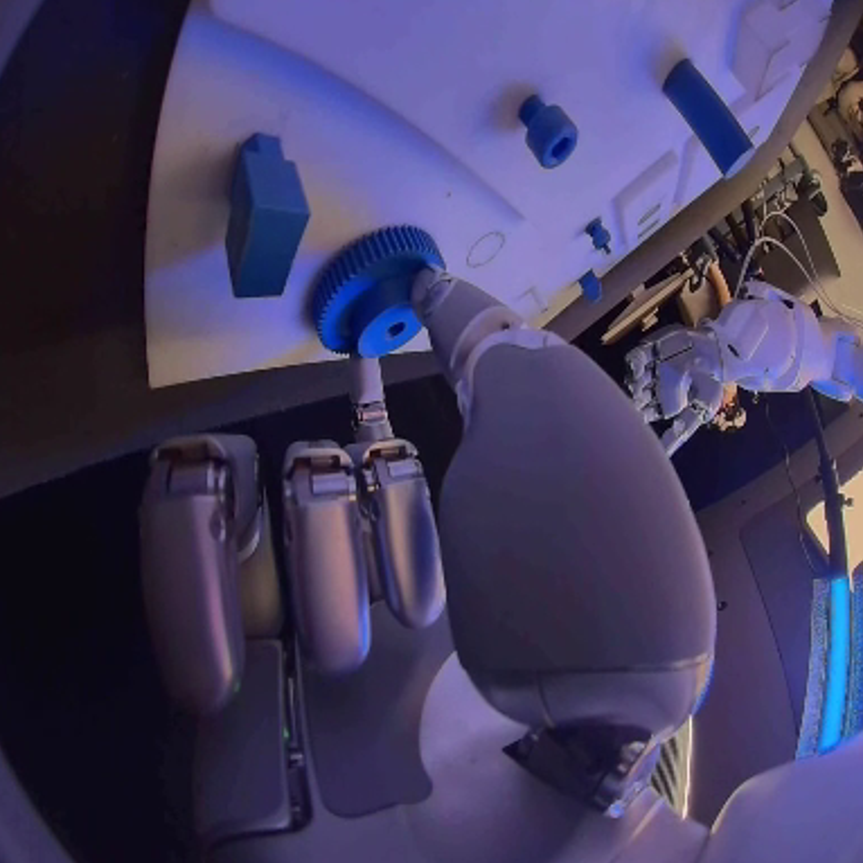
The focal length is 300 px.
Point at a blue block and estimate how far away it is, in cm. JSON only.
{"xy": [264, 215], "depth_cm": 4.6}
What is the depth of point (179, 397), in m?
0.112
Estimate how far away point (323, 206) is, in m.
0.078
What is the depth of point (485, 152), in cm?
7.7
